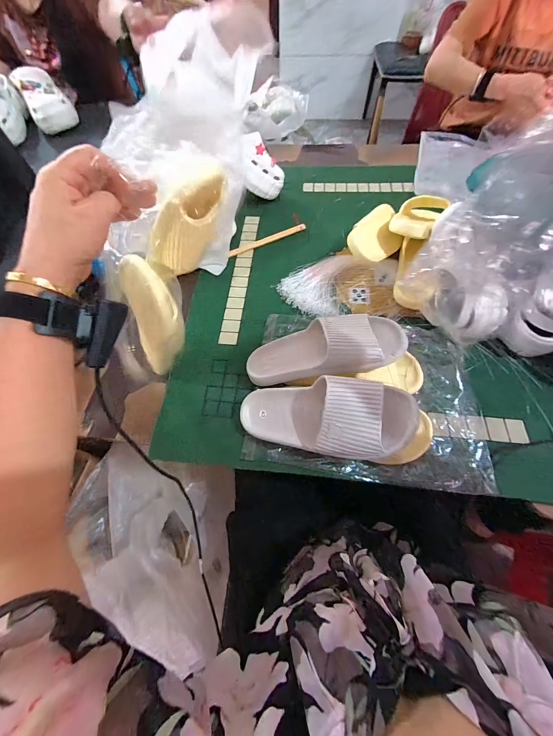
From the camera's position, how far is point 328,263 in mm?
649

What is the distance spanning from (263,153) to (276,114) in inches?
18.87

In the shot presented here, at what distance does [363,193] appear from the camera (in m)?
0.777

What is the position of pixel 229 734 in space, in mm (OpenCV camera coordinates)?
(-33, 248, 215)

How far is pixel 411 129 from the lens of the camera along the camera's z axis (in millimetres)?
1165

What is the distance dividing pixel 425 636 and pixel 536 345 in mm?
467

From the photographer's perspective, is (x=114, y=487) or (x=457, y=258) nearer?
(x=457, y=258)

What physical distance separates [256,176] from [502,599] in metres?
0.857

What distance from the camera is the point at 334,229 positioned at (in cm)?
71.4

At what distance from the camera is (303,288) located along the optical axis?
615mm

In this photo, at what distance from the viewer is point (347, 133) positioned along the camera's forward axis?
2.201 m

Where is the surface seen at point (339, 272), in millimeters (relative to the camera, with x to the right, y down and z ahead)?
(139, -220, 628)

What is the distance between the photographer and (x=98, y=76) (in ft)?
2.754

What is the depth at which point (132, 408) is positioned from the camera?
55.8cm

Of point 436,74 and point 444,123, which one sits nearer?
point 436,74

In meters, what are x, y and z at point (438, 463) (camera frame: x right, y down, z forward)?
(0.255, 0.145, 0.473)

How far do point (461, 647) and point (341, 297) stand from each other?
1.713 ft

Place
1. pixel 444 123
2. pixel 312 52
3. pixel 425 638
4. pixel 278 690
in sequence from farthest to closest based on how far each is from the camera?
pixel 312 52 → pixel 444 123 → pixel 425 638 → pixel 278 690

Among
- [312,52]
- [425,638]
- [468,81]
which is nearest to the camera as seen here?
[425,638]

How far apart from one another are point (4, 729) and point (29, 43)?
1518mm

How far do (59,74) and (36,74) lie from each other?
14.2 cm

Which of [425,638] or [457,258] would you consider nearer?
[425,638]

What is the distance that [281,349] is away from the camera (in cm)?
51.1
